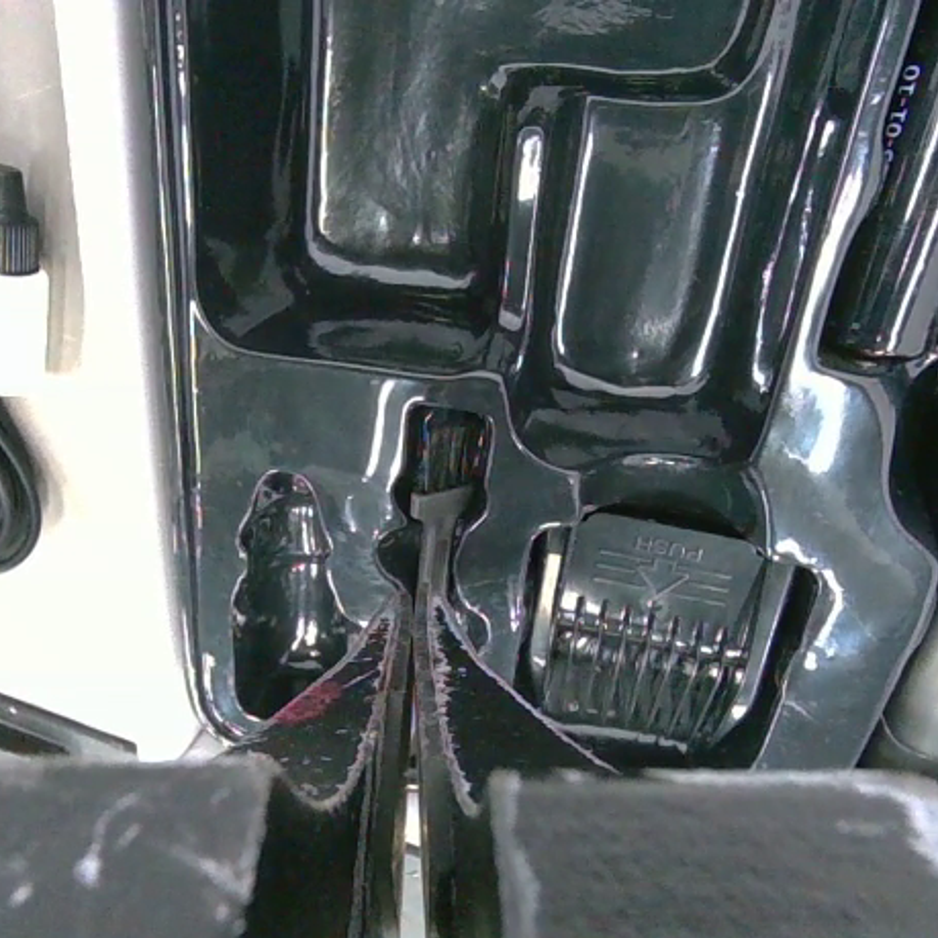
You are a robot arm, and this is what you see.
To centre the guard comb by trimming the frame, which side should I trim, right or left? Left.
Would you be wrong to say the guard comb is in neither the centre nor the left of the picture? No.
